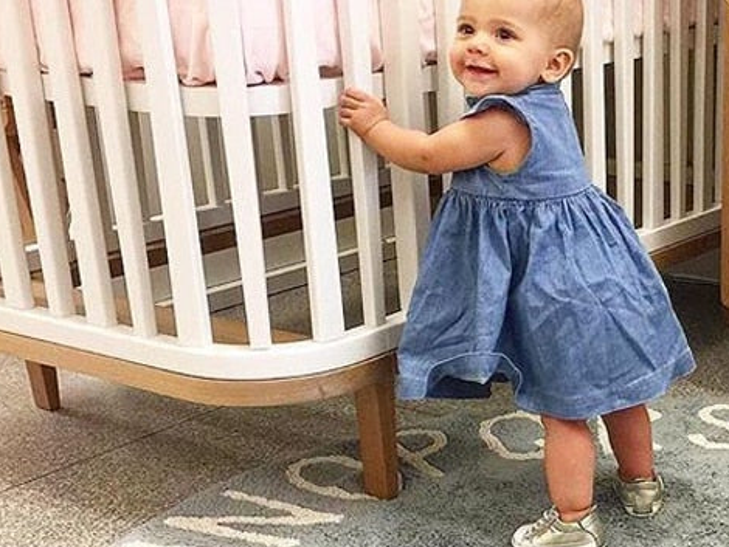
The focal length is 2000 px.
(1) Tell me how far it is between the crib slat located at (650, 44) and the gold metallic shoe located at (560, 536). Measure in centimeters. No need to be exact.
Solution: About 89 cm.
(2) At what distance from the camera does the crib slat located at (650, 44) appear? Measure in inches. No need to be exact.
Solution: About 120 in.
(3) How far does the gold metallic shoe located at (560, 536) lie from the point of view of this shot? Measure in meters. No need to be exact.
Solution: About 2.55 m.
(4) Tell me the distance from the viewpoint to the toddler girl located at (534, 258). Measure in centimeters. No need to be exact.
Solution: About 251 cm.
